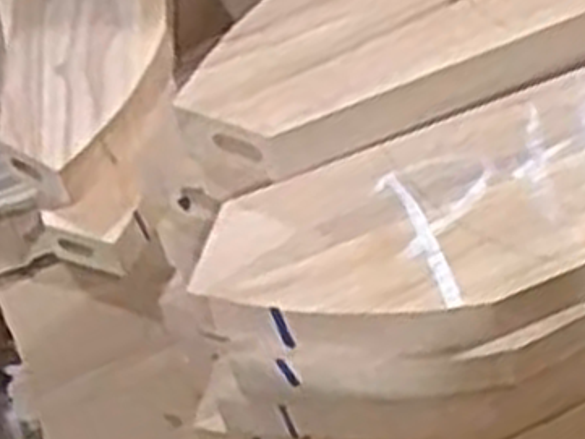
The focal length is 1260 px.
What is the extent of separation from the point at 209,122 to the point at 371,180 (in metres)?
0.073

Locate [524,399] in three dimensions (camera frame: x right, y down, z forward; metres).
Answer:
(0.105, 0.081, 0.561)

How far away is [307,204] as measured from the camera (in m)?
0.544

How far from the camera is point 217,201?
0.560m

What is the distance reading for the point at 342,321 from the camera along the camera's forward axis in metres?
0.511

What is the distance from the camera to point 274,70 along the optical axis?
21.69 inches

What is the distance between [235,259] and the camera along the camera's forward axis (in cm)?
52.8

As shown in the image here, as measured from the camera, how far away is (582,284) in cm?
51.7

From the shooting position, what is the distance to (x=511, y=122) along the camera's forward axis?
55.5 centimetres

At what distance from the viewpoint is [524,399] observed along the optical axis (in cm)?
56.1

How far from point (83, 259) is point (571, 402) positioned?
1.005 ft

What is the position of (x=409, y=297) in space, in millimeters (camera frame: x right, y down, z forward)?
(47, 32, 508)

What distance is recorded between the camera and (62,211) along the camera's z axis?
75.5 centimetres

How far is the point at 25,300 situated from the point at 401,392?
316mm

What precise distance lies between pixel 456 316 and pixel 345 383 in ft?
0.201

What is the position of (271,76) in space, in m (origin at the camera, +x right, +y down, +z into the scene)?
(-0.009, -0.062, 0.549)
